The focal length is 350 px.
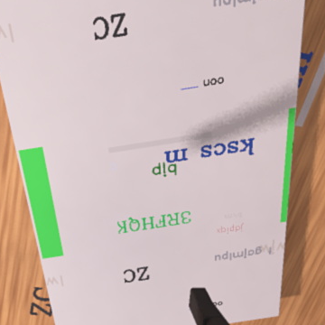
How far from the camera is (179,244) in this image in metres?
0.237

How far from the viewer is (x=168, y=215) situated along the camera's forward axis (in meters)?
0.227

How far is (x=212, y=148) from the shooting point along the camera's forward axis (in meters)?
0.219

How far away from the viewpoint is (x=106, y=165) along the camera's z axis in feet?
0.673

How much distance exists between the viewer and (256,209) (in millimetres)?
242
